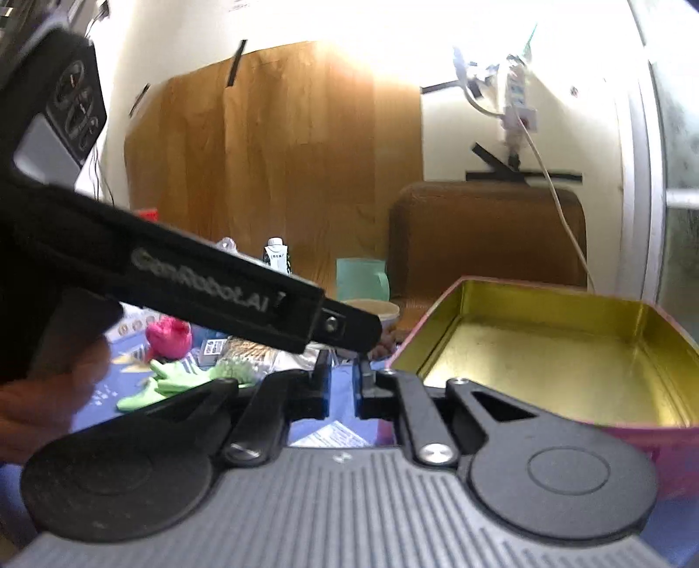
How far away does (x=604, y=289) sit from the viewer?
480 mm

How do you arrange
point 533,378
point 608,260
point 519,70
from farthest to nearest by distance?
point 608,260, point 519,70, point 533,378

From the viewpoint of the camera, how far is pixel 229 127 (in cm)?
62.7

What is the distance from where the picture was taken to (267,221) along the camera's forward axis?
65.2 centimetres

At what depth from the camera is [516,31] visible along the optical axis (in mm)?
421

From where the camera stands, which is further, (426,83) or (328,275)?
(328,275)

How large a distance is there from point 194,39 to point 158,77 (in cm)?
14.8

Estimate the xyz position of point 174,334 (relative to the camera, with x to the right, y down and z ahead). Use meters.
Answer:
(-0.195, 0.065, 0.346)

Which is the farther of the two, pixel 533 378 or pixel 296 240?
pixel 296 240

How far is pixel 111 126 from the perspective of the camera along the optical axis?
73.4cm

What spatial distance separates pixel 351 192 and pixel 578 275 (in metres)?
0.449

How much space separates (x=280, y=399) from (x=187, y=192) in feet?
2.436

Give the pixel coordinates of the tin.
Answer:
[647,441]

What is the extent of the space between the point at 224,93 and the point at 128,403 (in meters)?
0.647

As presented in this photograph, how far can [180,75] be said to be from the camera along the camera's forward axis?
0.631m

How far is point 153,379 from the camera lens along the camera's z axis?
0.972ft

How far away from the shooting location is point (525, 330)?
1.341 feet

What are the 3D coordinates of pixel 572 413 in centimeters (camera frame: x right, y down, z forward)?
(21.8, 12.5, 22.7)
